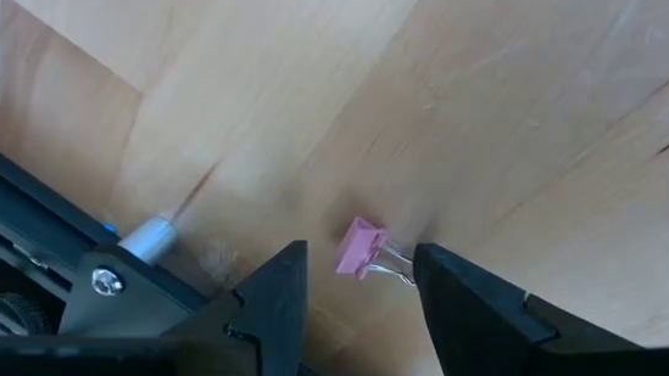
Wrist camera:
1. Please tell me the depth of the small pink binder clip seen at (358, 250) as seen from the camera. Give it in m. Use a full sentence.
The small pink binder clip seen at (358, 250) sits 0.104 m from the camera.
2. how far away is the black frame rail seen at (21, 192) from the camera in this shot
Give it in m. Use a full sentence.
The black frame rail seen at (21, 192) has a depth from the camera of 0.121 m.
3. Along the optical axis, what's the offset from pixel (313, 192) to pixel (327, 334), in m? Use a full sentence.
The camera's distance to pixel (327, 334) is greater than its distance to pixel (313, 192) by 0.024 m.
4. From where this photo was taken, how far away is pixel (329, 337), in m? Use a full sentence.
From the look of it, pixel (329, 337) is 0.125 m from the camera.
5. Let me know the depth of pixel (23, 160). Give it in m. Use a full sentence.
The distance between the camera and pixel (23, 160) comes out to 0.118 m.
